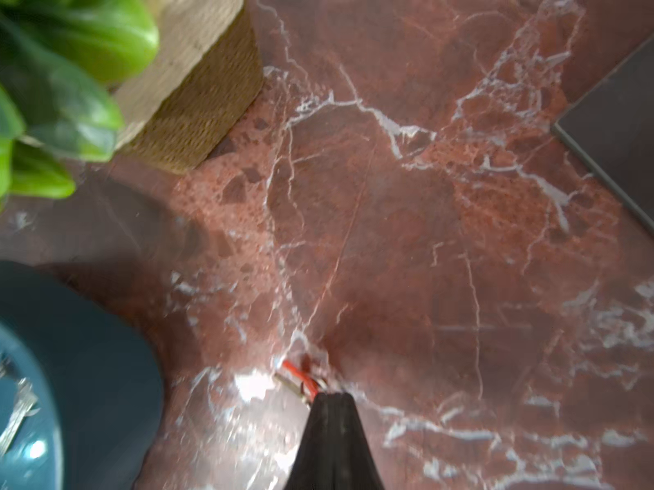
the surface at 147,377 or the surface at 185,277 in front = the surface at 147,377
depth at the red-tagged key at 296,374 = 14.3 centimeters
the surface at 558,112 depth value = 13.8 centimeters
